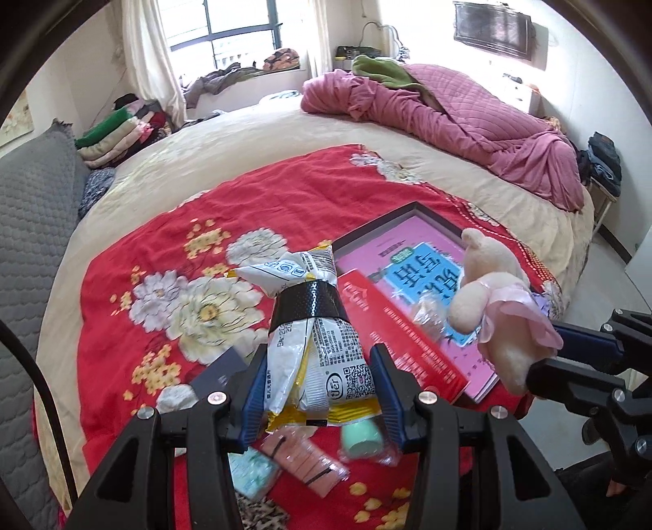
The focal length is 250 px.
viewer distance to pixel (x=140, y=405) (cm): 26.5
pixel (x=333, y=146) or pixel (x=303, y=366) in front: pixel (x=303, y=366)
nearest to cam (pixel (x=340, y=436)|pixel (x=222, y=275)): pixel (x=340, y=436)
